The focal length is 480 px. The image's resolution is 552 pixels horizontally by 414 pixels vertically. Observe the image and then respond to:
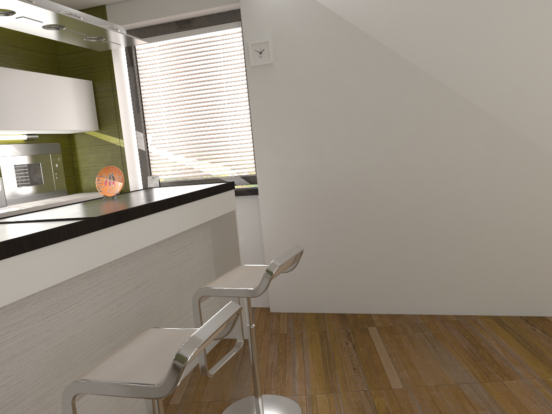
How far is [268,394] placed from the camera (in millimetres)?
2635

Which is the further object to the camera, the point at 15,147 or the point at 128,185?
the point at 128,185

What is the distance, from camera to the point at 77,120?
13.1 ft

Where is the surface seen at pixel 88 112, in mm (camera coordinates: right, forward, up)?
(-1621, 4136, 814)

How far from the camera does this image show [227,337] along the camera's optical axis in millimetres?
3467

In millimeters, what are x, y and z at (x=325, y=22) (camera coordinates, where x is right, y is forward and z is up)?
(357, 3463, 1337)

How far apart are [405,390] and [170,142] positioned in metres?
2.86

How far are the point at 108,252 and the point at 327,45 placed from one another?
230 centimetres

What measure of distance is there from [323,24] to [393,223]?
5.07 feet

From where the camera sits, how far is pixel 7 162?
369cm

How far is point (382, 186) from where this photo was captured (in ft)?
11.5

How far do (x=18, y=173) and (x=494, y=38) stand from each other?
3.64 m

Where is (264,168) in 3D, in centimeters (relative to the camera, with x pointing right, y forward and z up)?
(-9, 376, 30)

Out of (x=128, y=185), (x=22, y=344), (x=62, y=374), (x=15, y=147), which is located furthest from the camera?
(x=128, y=185)

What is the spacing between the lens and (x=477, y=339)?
3063 mm

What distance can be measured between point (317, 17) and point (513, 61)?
1370mm

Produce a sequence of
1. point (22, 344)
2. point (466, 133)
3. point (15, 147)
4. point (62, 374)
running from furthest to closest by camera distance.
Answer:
point (15, 147) > point (466, 133) > point (62, 374) > point (22, 344)

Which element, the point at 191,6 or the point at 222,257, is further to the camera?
the point at 191,6

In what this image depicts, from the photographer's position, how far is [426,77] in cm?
332

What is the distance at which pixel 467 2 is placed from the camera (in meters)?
3.18

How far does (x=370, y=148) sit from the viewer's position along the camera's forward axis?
11.5 feet

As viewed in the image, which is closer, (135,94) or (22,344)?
(22,344)

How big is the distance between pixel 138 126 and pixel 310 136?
168 cm
